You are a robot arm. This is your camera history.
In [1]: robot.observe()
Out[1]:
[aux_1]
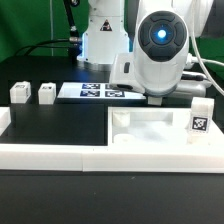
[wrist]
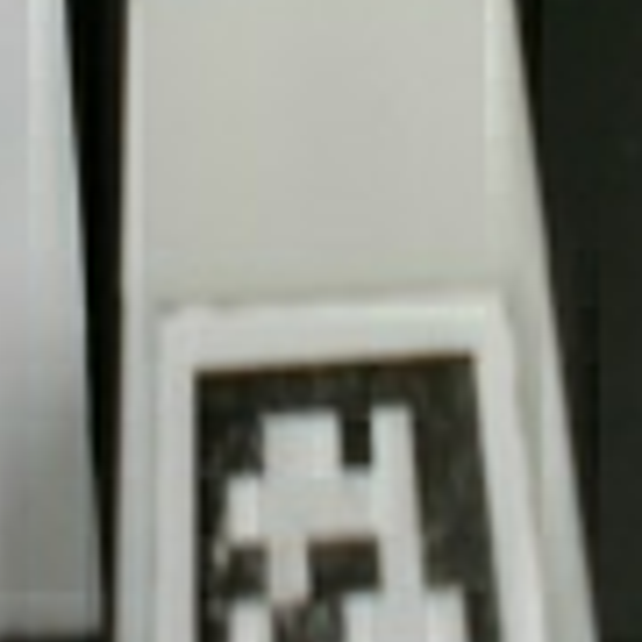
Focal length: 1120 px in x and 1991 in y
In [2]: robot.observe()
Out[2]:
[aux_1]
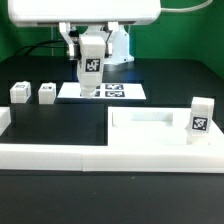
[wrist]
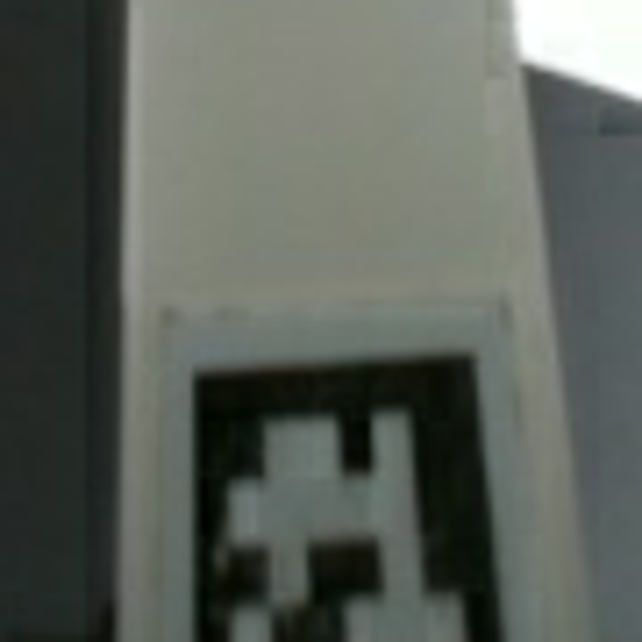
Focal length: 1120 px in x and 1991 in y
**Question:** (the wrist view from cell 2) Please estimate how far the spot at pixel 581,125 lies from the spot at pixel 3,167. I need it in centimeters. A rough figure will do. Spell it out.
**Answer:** Thirteen centimetres

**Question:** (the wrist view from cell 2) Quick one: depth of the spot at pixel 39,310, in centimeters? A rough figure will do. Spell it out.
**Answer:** Twenty-seven centimetres

